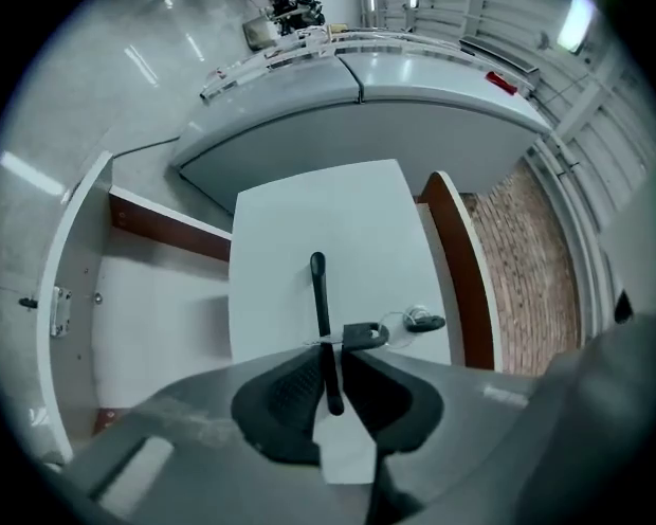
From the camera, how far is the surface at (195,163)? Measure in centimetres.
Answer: 40.1 centimetres.
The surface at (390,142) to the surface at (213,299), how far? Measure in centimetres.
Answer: 65.3 centimetres.
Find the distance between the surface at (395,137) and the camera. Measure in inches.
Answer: 16.3 inches.
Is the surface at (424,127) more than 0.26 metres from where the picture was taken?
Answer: Yes.
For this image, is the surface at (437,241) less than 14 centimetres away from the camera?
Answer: No.
